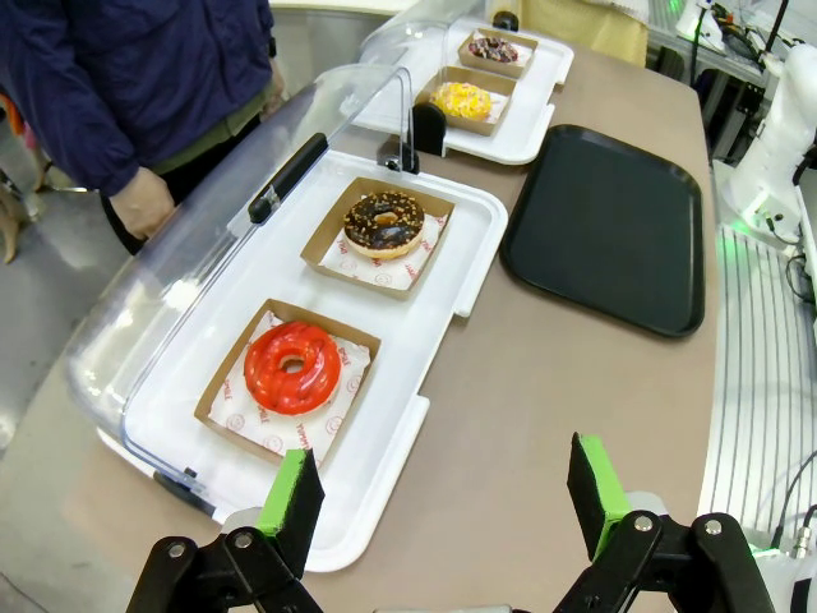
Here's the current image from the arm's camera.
[request] Which is at a greater distance from the camera, the black tray at (x=603, y=235) or the red-glazed donut?
[reply] the black tray
[request] Which is at a greater distance from the camera, the white tray at (x=364, y=462) or the shallow brown cardboard holder at (x=285, y=312)?
[reply] the shallow brown cardboard holder
[request] How wide is the red-glazed donut, so I know how far to open the claw?
[reply] about 9.0 cm
